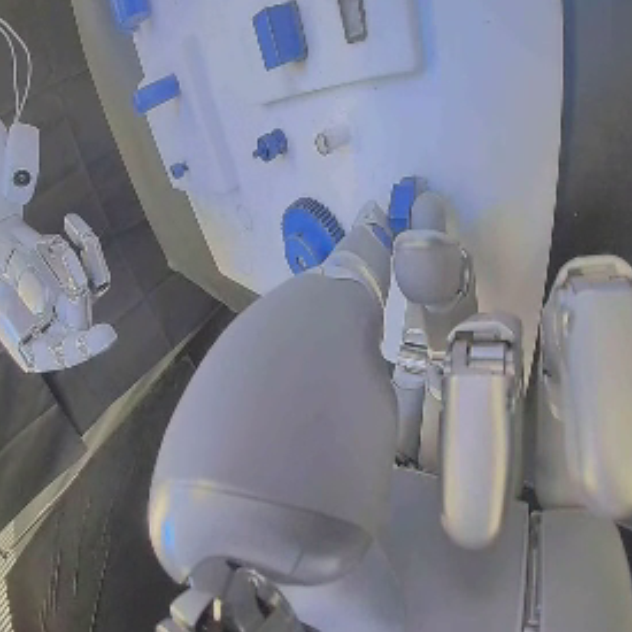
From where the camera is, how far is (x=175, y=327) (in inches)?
48.16

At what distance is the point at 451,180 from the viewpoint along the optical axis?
11.8 cm

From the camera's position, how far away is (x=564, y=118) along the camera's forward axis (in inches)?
2.94

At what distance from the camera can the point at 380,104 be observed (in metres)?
0.123

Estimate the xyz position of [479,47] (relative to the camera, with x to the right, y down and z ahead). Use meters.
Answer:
(0.054, -0.074, 0.081)

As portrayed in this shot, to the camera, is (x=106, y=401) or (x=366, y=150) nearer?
(x=366, y=150)

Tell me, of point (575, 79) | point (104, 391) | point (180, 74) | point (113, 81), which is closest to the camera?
point (575, 79)

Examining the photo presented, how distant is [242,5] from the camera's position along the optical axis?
0.140 metres

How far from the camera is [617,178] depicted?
70mm

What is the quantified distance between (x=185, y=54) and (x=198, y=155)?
7.2 cm

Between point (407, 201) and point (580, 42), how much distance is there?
81mm

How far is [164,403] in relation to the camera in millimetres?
1004

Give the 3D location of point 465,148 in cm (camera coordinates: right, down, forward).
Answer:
(5.8, -5.3, 10.6)

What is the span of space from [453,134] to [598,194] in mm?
60

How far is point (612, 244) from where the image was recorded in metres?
0.081

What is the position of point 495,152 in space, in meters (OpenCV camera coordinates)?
(0.067, -0.049, 0.098)

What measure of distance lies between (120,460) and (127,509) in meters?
0.165

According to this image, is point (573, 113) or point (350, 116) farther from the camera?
point (350, 116)

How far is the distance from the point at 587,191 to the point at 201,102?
0.245 metres

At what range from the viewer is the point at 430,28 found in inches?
3.50

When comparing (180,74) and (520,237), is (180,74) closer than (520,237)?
No

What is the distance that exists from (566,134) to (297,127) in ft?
0.451

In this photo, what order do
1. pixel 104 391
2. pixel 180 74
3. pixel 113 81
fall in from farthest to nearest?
1. pixel 104 391
2. pixel 113 81
3. pixel 180 74
